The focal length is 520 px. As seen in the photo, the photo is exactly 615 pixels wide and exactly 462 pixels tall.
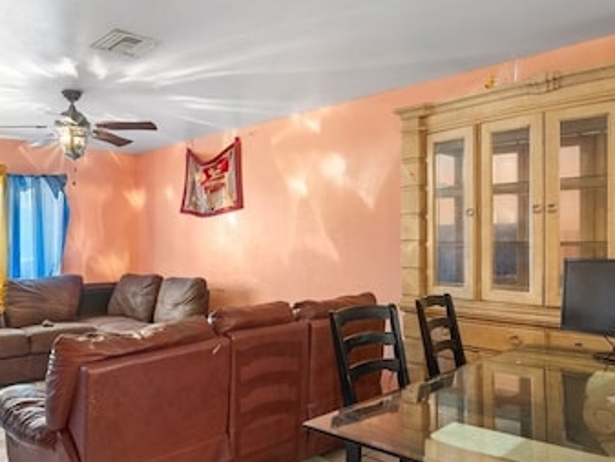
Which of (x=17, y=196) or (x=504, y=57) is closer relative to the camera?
(x=504, y=57)

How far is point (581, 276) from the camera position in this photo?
270cm

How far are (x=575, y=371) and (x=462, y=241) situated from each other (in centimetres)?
104

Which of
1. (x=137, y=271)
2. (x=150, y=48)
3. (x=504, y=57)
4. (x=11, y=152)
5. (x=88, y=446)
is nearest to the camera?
(x=88, y=446)

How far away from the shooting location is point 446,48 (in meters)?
3.22

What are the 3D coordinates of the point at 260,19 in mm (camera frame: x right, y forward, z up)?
(-260, 2641, 1064)

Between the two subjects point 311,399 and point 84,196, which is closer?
point 311,399

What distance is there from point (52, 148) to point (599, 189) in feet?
16.4

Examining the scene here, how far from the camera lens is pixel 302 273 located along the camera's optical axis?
4.54 meters

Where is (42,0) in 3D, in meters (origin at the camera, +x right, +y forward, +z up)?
(-1.21, 2.23, 1.05)

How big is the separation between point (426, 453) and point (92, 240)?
521 cm

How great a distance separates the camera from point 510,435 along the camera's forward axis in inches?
67.7

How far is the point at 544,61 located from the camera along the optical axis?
11.1 feet

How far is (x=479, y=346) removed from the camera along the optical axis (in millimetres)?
3164

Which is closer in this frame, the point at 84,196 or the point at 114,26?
the point at 114,26

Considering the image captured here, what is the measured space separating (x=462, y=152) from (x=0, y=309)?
433 cm

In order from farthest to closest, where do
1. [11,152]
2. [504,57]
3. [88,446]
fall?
[11,152] → [504,57] → [88,446]

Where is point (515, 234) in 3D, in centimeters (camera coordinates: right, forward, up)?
(113, 315, -3)

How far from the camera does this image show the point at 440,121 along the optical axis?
3.39 meters

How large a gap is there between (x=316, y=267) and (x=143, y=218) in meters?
2.75

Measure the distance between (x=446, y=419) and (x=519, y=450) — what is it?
279mm

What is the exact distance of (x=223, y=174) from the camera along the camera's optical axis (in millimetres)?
5123

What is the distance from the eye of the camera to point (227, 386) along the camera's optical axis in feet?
8.05
